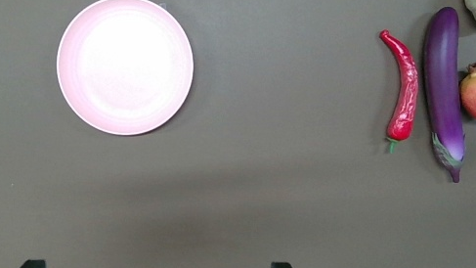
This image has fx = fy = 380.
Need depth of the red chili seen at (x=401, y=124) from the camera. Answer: 545 mm.
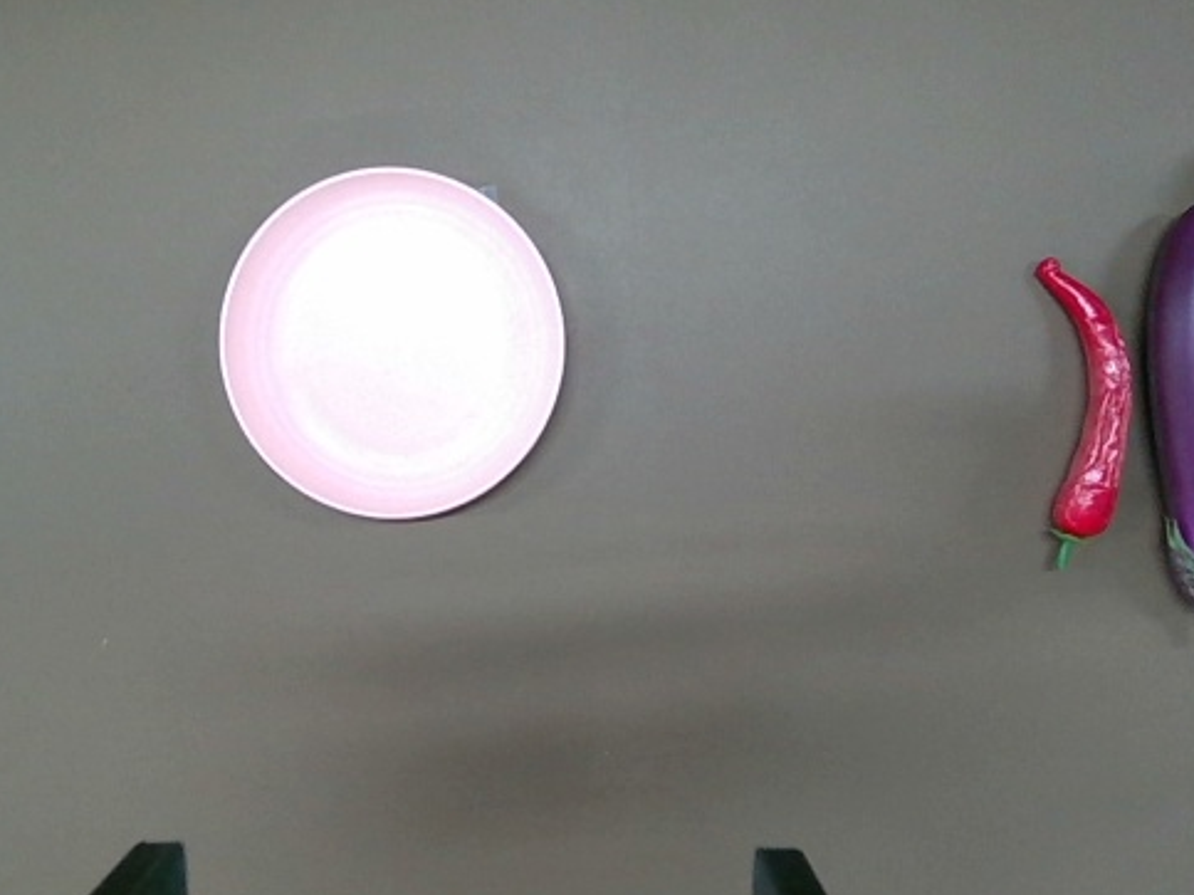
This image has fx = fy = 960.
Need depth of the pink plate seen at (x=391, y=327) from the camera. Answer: 561 mm.
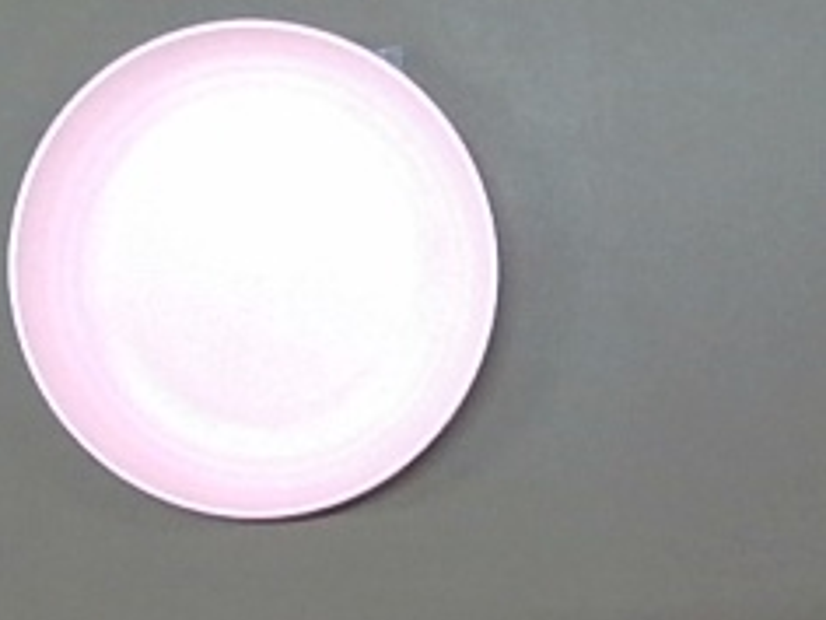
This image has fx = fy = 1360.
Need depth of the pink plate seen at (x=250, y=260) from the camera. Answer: 561 mm.
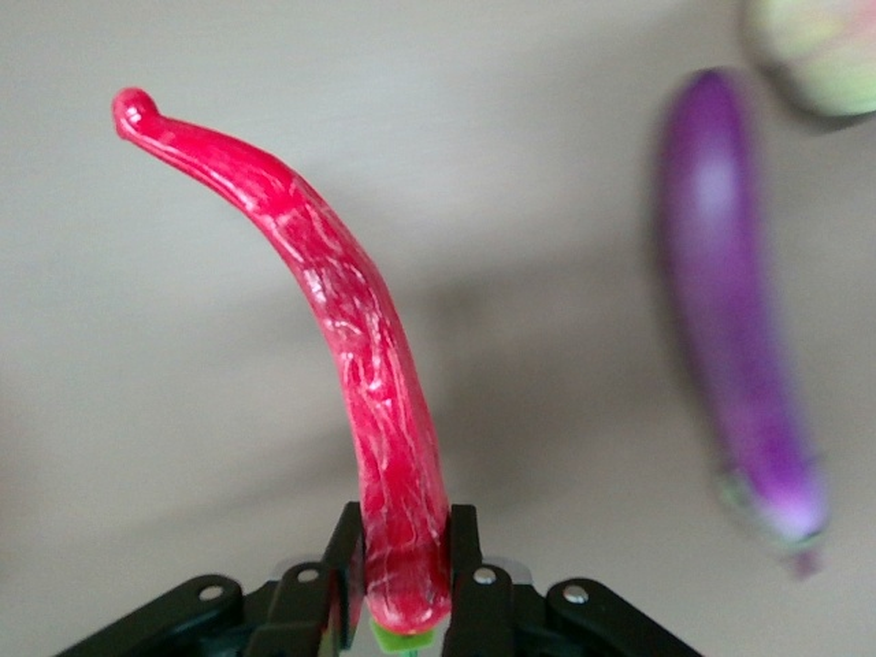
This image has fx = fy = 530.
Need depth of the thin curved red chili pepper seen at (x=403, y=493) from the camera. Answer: 130 mm.
